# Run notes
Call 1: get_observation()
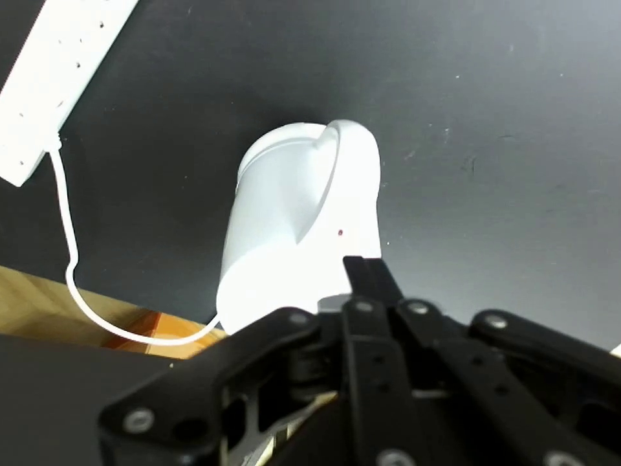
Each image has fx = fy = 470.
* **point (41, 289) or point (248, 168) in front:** Point (248, 168)
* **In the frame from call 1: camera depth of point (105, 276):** 56 cm
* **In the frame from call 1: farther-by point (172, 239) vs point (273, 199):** 17 cm
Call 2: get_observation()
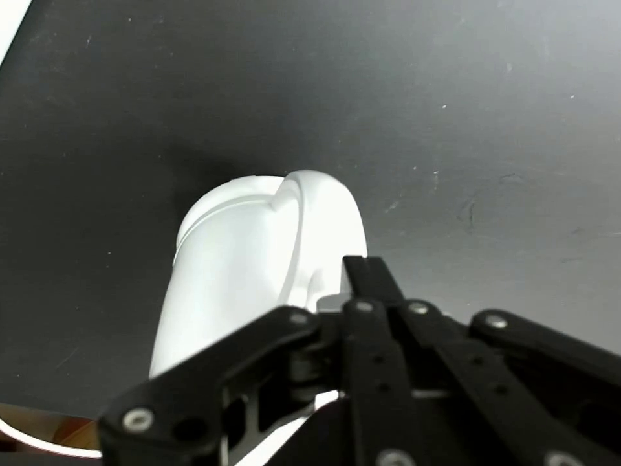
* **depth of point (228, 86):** 31 cm
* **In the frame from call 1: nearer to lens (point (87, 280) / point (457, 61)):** Point (457, 61)
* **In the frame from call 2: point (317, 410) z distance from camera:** 9 cm
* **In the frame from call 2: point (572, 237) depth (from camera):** 40 cm
